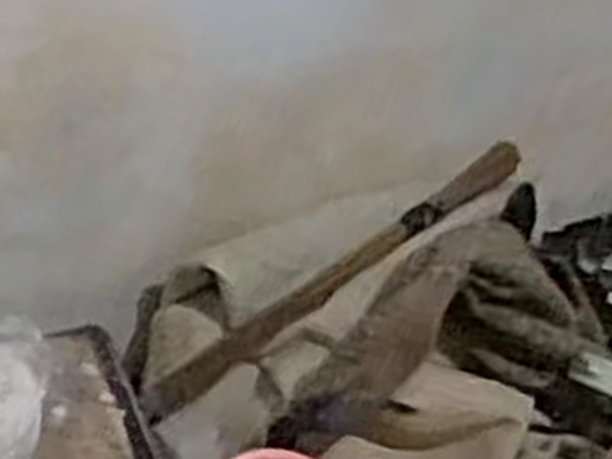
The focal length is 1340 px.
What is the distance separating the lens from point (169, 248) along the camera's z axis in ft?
5.913

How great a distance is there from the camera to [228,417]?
64.14 inches

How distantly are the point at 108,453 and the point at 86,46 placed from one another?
502 mm

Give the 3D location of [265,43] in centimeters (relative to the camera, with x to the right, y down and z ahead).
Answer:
(-5.1, -23.1, 167.9)

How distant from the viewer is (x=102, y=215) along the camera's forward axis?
1.735 m

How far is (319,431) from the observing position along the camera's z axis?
1524mm

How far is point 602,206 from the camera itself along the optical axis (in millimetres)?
2118

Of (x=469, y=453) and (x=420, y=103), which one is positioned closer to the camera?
(x=469, y=453)

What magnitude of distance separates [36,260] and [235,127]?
31.2 cm

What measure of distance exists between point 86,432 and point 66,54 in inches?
18.48

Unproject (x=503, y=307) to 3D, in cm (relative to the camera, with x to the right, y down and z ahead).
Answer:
(22.8, 9.2, 159.8)

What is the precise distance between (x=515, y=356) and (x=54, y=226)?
59.6 centimetres

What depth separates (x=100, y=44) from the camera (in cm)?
159.7

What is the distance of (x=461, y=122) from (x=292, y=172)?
10.23 inches

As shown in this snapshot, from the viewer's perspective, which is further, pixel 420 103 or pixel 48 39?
pixel 420 103

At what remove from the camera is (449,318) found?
156.2cm

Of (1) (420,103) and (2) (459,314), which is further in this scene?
(1) (420,103)

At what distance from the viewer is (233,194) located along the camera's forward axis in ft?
5.946

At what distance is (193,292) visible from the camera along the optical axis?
1.694 metres

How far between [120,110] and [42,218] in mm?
173

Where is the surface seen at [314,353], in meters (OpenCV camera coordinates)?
(0.009, 0.153, 1.661)
